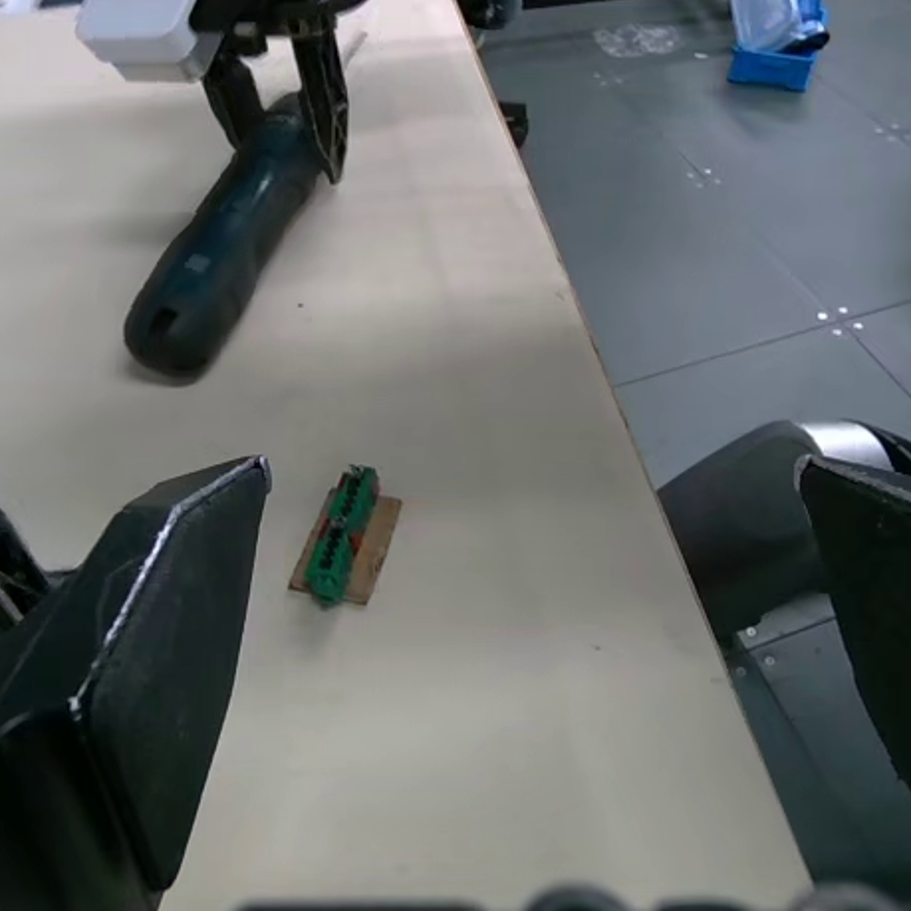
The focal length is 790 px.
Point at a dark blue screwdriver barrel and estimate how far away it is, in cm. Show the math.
Location: (193, 296)
Endpoints: (195, 216), (266, 260)
Size in the image = √((266 − 195)² + (260 − 216)²) = 84 px
Physical size ≈ 3.3 cm
Distance from the camera = focal length × physical size / size in the image = 790 × 3.3 / 84 = 31.0 cm
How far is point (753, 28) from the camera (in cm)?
164.5
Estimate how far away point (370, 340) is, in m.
0.325
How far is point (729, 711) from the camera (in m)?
0.222
